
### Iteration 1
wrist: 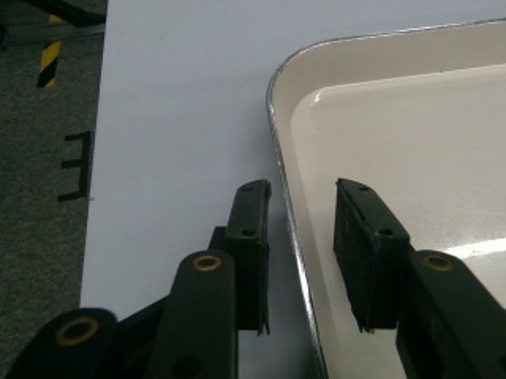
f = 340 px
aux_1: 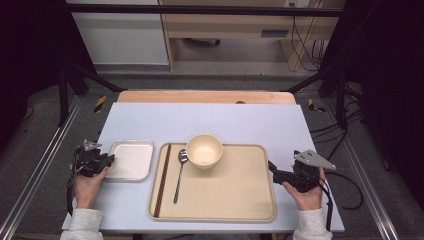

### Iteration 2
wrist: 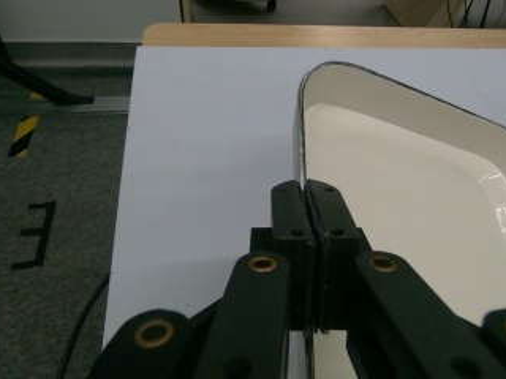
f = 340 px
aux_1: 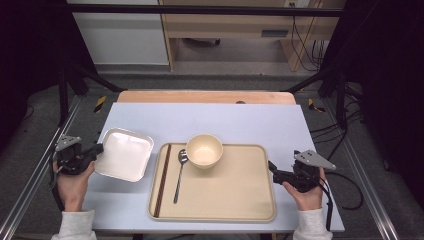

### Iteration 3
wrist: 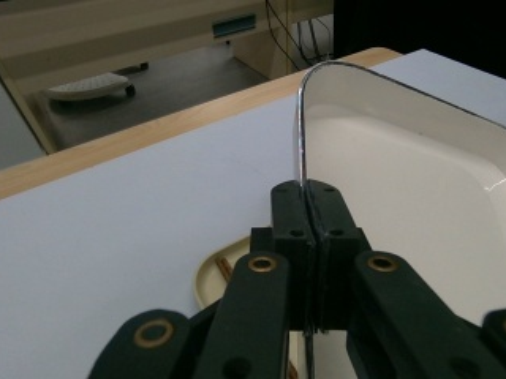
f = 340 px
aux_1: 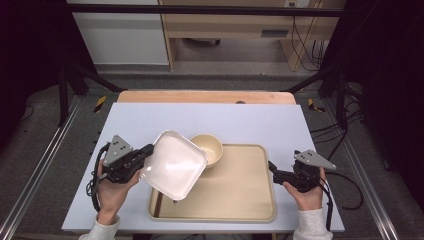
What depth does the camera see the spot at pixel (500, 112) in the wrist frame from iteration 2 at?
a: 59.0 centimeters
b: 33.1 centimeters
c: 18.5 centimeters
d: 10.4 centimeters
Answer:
b: 33.1 centimeters
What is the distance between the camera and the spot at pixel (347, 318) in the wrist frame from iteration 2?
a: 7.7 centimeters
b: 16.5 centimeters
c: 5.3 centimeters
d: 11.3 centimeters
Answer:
a: 7.7 centimeters
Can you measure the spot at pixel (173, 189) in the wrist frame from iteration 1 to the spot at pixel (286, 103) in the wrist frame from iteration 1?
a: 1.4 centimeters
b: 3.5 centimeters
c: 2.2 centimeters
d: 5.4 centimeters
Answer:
d: 5.4 centimeters
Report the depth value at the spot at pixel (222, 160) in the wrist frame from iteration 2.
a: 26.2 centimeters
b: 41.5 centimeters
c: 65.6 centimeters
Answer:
a: 26.2 centimeters
